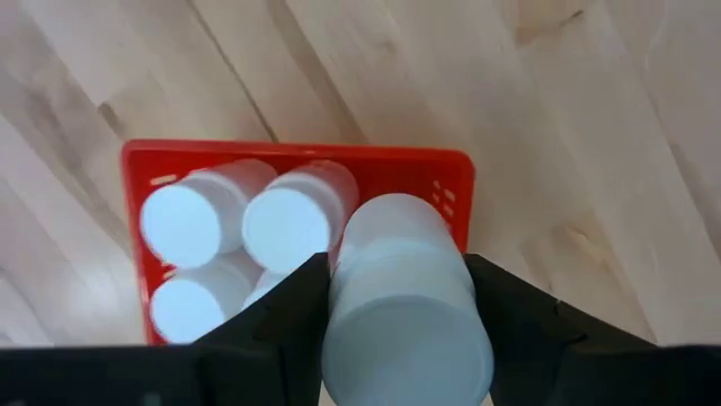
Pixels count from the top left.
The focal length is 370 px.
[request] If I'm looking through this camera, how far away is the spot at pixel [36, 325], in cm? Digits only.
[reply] 26.6
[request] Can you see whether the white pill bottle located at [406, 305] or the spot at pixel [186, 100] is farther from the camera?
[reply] spot at pixel [186, 100]
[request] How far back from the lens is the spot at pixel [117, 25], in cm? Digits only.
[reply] 20.2
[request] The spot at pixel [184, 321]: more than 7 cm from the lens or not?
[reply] Yes.
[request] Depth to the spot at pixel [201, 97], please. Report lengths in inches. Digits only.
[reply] 8.1
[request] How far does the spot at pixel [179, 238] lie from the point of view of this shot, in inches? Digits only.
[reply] 5.9
